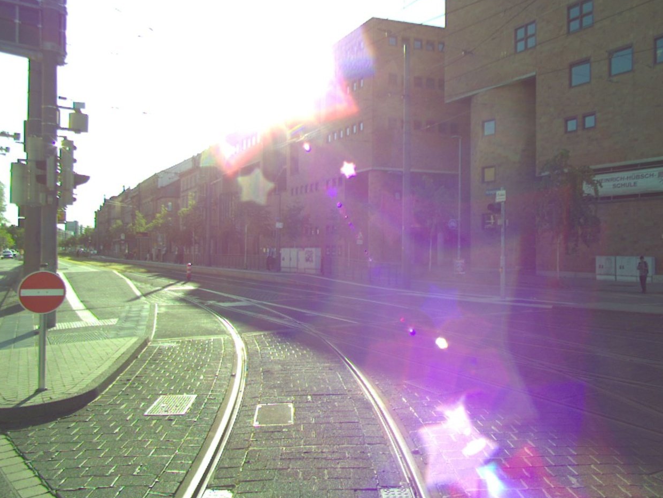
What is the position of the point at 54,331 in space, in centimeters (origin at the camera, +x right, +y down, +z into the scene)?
(-509, 147, 1010)

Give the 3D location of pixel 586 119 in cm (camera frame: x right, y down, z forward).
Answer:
(1611, -792, 3267)

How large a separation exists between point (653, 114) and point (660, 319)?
69.3 ft

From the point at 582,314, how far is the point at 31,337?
1138 centimetres

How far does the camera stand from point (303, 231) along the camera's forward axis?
175ft

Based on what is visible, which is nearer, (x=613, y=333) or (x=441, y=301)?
(x=613, y=333)

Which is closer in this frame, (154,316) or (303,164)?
(154,316)

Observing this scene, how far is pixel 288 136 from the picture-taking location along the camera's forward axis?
200 feet

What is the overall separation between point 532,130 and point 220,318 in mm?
31202

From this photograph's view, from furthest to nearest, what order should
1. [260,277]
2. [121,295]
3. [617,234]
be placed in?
[617,234] → [260,277] → [121,295]

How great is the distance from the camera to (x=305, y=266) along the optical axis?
28684mm

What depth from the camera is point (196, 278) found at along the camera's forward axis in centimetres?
3001

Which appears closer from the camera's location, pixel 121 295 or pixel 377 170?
pixel 121 295

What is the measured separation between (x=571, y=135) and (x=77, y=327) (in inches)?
1204

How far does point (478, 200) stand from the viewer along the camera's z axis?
38.7 metres

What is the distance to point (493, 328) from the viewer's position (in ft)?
33.2

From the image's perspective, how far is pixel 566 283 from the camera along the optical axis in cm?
2640

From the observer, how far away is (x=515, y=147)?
3680 centimetres

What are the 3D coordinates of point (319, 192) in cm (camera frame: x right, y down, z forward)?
(-115, -557, 5396)

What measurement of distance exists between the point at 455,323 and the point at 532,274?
86.4 ft

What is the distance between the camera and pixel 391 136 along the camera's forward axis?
45919 mm

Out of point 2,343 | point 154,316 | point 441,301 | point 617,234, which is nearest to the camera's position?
point 2,343

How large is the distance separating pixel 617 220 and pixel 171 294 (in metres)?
24.7
